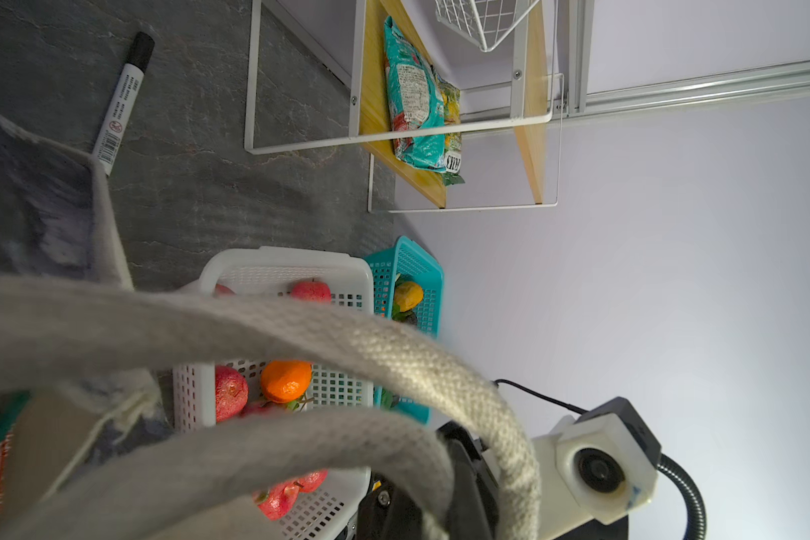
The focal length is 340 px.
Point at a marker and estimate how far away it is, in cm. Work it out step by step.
Position in the image: (122, 99)
Edges: (101, 161), (145, 33)
Size in pixels = √((145 − 101)² + (161 − 33)²) = 135 px
Physical size ≈ 12.3 cm
Distance from the camera = focal length × physical size / size in pixels = 340 × 12.3 / 135 = 31.0 cm
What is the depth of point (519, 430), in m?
0.083
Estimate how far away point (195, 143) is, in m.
0.364
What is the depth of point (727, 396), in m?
0.629
